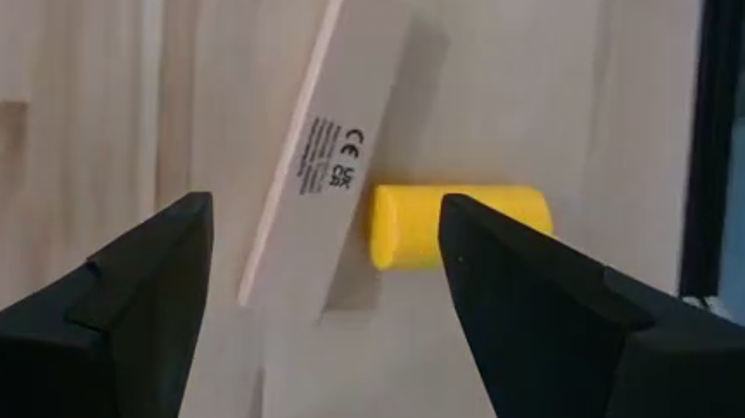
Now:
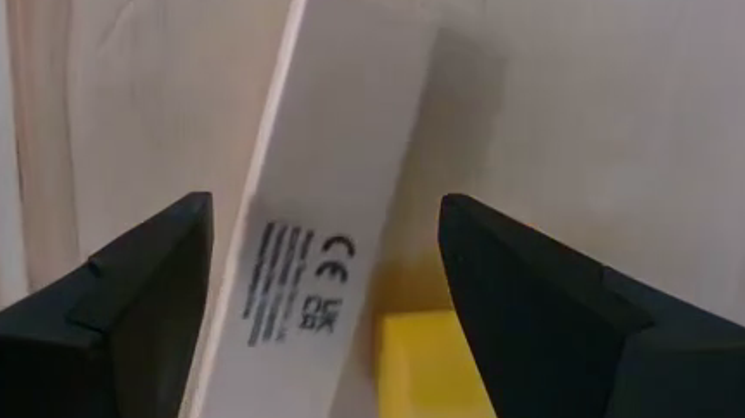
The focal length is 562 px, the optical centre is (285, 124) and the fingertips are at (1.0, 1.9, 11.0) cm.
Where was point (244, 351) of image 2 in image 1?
[297, 198]
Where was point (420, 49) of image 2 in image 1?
[403, 28]
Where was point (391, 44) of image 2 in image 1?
[388, 22]
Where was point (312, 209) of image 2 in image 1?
[340, 114]
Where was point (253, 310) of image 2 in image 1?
[303, 171]
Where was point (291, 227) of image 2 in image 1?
[328, 122]
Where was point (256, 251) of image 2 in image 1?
[308, 135]
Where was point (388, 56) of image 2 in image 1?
[385, 29]
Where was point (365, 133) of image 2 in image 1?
[371, 73]
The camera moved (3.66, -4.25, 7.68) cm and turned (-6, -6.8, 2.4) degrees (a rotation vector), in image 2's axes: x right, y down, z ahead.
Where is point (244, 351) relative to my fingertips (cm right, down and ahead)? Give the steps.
Match in image 1: (297, 198)
Lens distortion: small
With the camera's turn undone = (297, 198) rotated by (6, 6.8, -2.4) degrees = (366, 137)
Disparity in y = 137 − 351 = -214 px
Pixels from centre = 137 − 124 = 13 px
Depth = (focal length × move down − pixels from centre × move ahead) ÷ disparity = (562 × (-4.25) − 13 × 7.68) ÷ (-214) = (-2388.5 − 99.84) ÷ (-214) = -2488.34 ÷ (-214) = 11.6 cm
Right of the camera = (x − centre x) × depth ÷ focal length = (244 − 285) × 11.6 ÷ 562 = -0.8 cm
Down from the camera = (y − centre y) × depth ÷ focal length = (351 − 124) × 11.6 ÷ 562 = 4.7 cm
From the fingertips = (right, down, depth) − fingertips = (-0.8, 4.7, 11.6) − (1.0, 1.9, 11.0) = (-1.8, 2.8, 0.6) cm
Between the fingers? no
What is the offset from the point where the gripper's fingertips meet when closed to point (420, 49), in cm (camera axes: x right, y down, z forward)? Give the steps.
Match in image 1: (403, 28)
Lens distortion: small
With the camera's turn undone = (403, 28) rotated by (6, 6.8, -2.4) degrees = (473, -45)
Disparity in y = -45 − 49 = -94 px
Pixels from centre = -45 − 124 = -169 px
Depth = (focal length × move down − pixels from centre × move ahead) ÷ disparity = (562 × (-4.25) − (-169) × 7.68) ÷ (-94) = (-2388.5 − (-1297.92)) ÷ (-94) = -1090.58 ÷ (-94) = 11.6 cm
Right of the camera = (x − centre x) × depth ÷ focal length = (420 − 285) × 11.6 ÷ 562 = 2.8 cm
Down from the camera = (y − centre y) × depth ÷ focal length = (49 − 124) × 11.6 ÷ 562 = -1.5 cm
From the fingertips = (right, down, depth) − fingertips = (2.8, -1.5, 11.6) − (1.0, 1.9, 11.0) = (1.8, -3.4, 0.6) cm
Between the fingers? no
